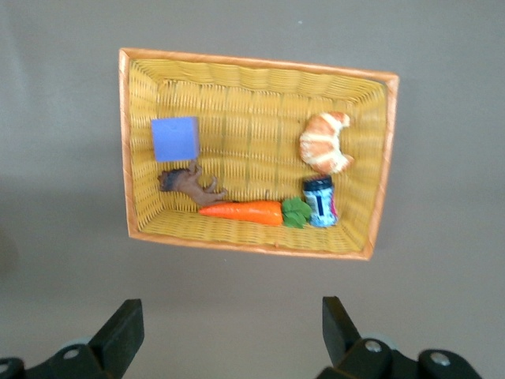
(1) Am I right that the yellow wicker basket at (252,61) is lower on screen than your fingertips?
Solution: no
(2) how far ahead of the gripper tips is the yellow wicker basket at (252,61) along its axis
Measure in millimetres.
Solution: 279mm
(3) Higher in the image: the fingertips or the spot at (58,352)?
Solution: the fingertips
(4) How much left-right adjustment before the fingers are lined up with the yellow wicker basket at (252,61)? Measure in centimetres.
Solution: 1.1cm to the right
